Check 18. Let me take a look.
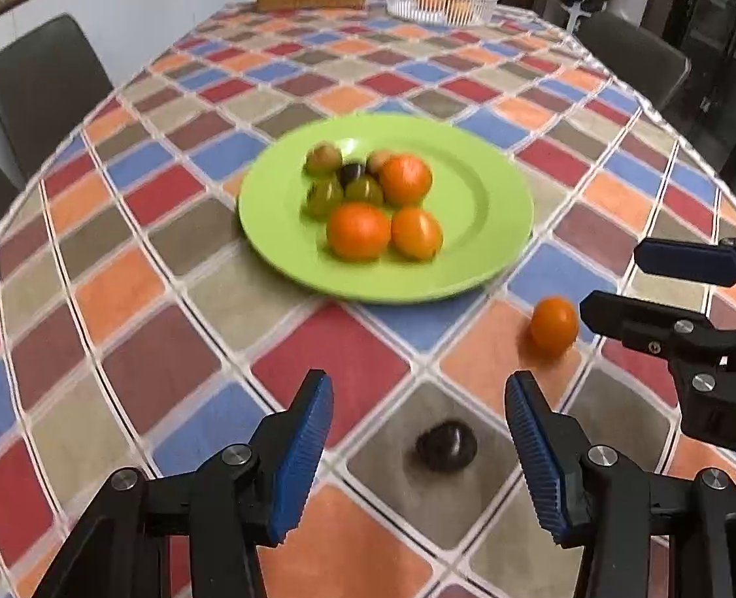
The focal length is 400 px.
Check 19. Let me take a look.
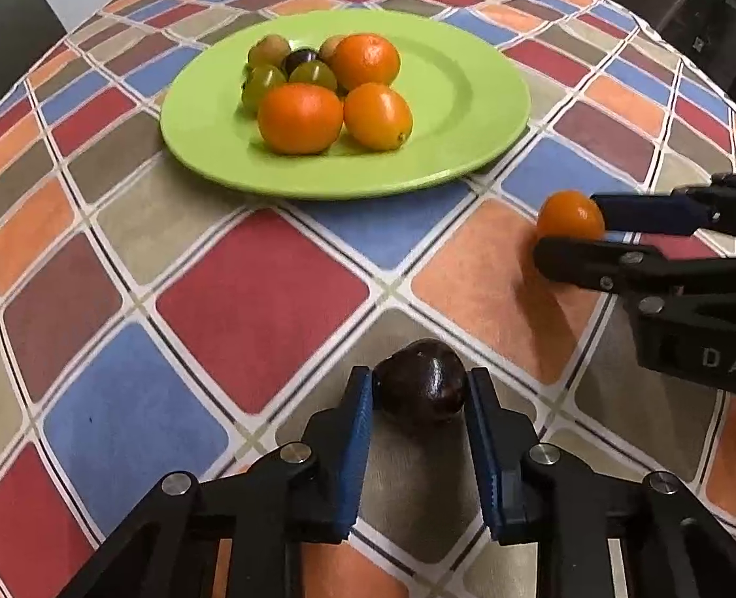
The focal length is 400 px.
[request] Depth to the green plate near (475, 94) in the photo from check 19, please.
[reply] around 21.0 centimetres
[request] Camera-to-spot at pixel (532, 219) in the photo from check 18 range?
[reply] around 26.7 centimetres
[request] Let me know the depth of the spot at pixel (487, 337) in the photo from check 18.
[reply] around 23.2 centimetres
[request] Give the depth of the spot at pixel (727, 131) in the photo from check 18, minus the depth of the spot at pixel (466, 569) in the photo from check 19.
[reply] 89.4 centimetres
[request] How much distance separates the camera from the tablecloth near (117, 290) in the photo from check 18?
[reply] around 25.2 centimetres
